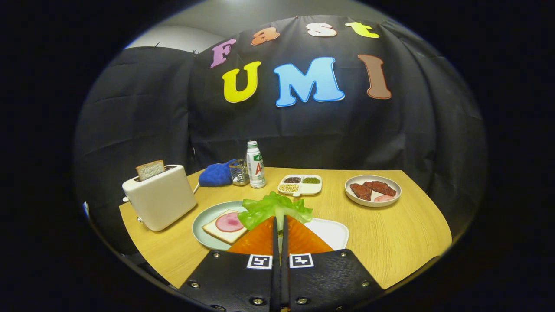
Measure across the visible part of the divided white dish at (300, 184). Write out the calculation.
True size ≈ 16.8 cm
Opposite edges: (278, 185), (322, 185)
Size in pixels = 322 − 278 = 44 px
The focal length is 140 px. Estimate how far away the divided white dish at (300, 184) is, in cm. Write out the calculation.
Depth = focal length × true size / size in pixels = 140 × 16.8 / 44 = 53.5 cm
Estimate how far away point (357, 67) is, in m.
0.472
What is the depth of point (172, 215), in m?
0.297
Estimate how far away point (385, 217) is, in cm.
28.0
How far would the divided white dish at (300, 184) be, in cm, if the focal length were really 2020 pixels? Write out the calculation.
Depth = focal length × true size / size in pixels = 2020 × 16.8 / 44 = 771.3 cm
